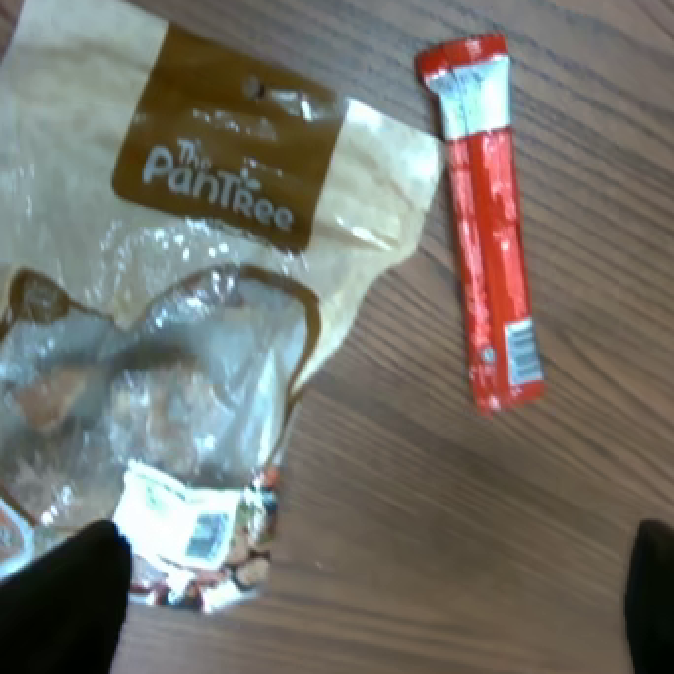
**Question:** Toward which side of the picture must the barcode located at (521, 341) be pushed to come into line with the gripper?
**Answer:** left

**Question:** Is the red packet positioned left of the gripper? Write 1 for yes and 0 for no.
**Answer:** 0

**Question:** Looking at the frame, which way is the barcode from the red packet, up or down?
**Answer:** down

